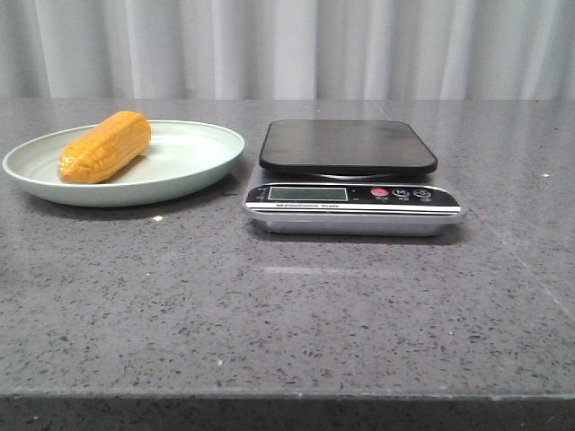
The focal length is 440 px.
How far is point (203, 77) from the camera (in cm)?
81.5
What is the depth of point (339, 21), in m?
0.794
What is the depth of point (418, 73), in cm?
81.5
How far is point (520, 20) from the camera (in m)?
0.763
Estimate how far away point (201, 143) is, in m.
0.466
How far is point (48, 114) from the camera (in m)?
0.870
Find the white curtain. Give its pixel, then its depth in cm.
(51, 50), 73.7 cm
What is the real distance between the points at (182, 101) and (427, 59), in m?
0.457
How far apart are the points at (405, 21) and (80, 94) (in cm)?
58.4
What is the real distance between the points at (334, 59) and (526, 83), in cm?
33.3
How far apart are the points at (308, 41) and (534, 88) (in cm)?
39.0
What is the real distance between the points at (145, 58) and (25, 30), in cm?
26.3
